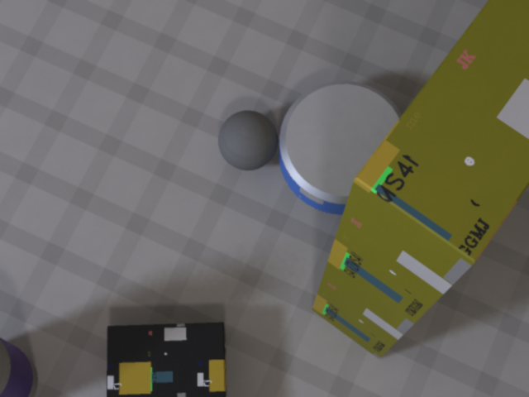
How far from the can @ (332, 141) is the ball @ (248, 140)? 5.5 cm.
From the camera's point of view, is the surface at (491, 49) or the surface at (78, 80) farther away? The surface at (78, 80).
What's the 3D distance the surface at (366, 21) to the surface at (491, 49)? 33.3 cm.
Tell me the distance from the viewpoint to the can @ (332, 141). 65.0 cm.
